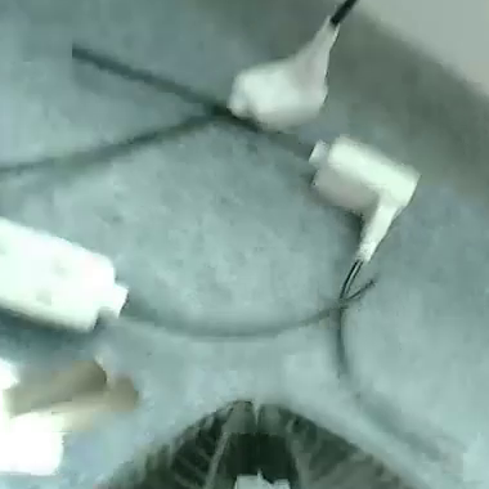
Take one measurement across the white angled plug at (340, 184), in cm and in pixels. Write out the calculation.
Actual size: about 5.2 cm
Endpoints: (311, 164), (393, 221)
Size in pixels = sqrt((393 - 311)^2 + (221 - 164)^2) = 100 px
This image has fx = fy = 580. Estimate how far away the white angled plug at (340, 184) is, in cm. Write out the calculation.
Distance = focal length * actual size / size in pixels = 580 * 5.2 / 100 = 30.2 cm
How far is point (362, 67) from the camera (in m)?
0.341
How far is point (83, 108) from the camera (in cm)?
26.2
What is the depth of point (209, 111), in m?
0.288
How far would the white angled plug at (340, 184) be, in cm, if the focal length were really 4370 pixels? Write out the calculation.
Distance = focal length * actual size / size in pixels = 4370 * 5.2 / 100 = 227.2 cm
